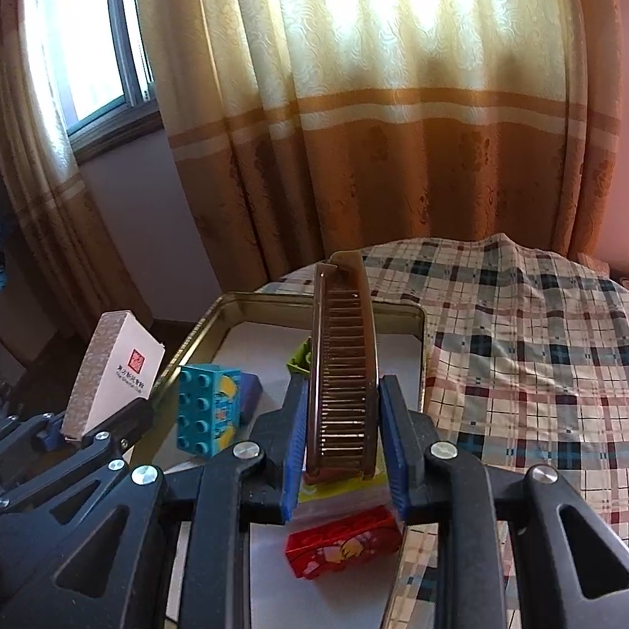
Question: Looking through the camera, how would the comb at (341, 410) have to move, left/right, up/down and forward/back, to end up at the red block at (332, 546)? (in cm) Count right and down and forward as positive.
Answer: (-0.5, +9.1, +3.0)

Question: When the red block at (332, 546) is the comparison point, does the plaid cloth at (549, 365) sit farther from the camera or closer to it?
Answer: farther

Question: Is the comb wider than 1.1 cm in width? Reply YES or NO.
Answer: YES.

